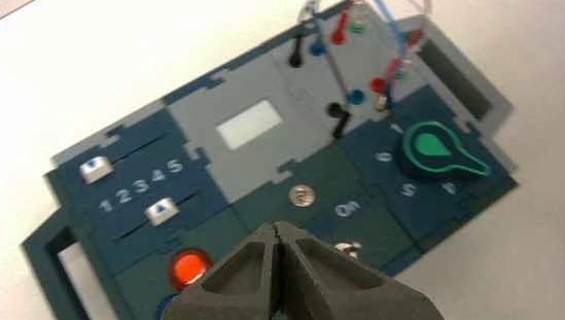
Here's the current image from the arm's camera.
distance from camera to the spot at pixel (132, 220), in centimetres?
32.4
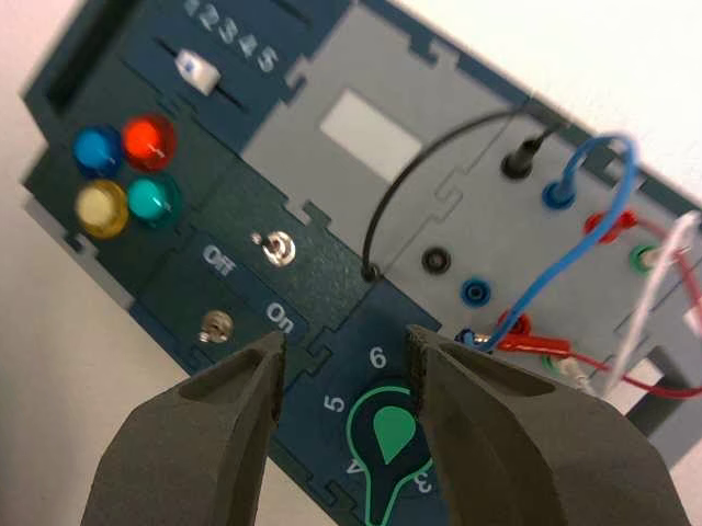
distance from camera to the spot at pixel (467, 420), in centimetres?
9.9
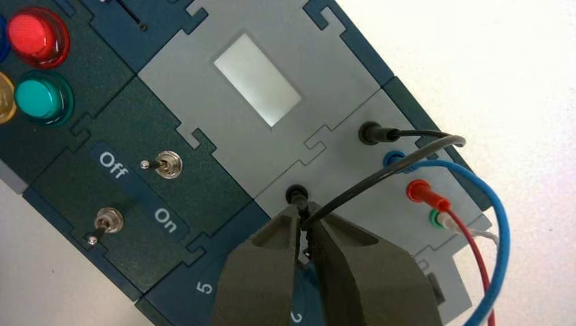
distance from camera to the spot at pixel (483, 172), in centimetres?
18.8
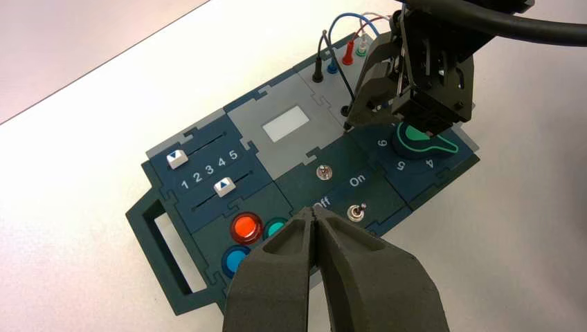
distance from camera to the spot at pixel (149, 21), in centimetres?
45.7
